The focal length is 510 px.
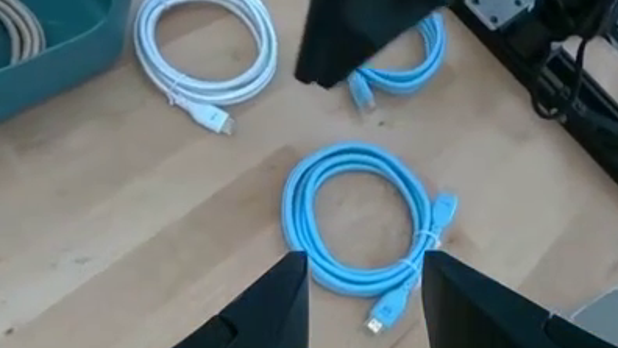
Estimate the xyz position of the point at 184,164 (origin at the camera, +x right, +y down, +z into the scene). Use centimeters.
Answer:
(-10.3, -0.8, 42.0)

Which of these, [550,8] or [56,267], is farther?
[550,8]

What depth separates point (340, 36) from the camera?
26.2 centimetres

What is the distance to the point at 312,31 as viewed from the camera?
0.941ft

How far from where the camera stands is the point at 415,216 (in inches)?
17.82

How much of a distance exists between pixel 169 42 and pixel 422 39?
27.3 cm

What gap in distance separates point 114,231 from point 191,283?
69 mm

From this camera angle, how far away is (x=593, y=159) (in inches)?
22.18

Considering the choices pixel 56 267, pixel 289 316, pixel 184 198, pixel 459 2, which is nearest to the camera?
pixel 289 316

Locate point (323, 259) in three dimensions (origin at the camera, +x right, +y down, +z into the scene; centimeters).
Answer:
(1.2, 6.9, 40.4)

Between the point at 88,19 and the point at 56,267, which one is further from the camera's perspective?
the point at 88,19

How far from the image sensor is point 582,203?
0.53m

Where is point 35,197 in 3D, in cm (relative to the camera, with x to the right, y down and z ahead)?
(-20.3, 1.7, 37.5)

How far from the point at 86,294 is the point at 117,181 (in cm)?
8.9

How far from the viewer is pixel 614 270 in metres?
0.51

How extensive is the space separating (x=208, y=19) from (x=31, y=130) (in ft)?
0.62

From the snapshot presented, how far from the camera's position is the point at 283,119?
0.47 m

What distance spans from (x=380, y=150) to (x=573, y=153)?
0.25 meters

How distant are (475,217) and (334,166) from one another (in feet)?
0.49

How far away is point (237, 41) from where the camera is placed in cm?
48.8

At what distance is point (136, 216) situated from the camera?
39.0cm

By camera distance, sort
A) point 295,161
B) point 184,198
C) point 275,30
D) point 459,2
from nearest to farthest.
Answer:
point 184,198 < point 295,161 < point 275,30 < point 459,2

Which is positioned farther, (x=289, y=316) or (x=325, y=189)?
(x=325, y=189)
